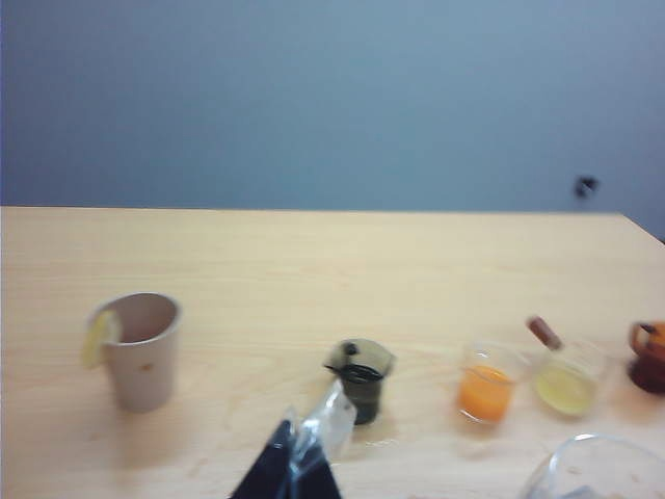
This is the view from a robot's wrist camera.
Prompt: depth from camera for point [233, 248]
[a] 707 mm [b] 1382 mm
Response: [a] 707 mm

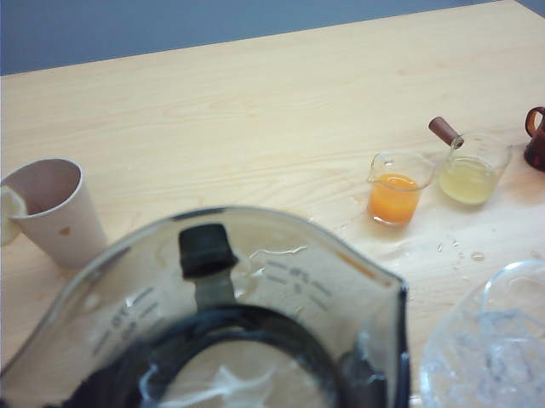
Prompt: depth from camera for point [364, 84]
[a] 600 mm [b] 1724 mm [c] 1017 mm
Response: [a] 600 mm

